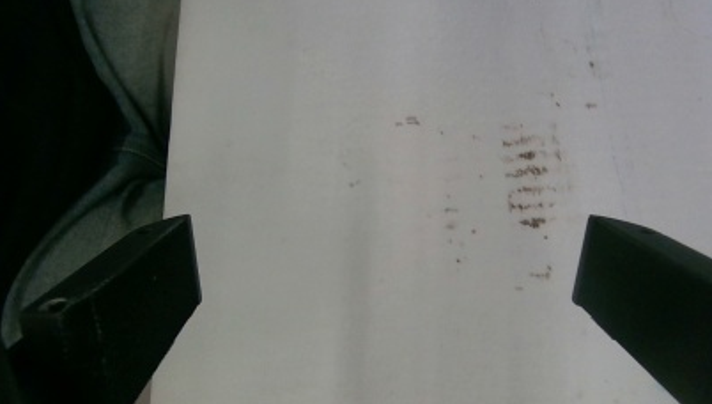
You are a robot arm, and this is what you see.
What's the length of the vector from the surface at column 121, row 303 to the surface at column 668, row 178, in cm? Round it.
32
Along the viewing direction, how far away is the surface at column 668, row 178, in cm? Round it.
26
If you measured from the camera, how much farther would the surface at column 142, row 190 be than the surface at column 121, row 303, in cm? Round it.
29
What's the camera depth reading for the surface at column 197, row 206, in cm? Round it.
24
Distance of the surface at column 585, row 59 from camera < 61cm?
Yep.
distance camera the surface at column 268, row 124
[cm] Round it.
26
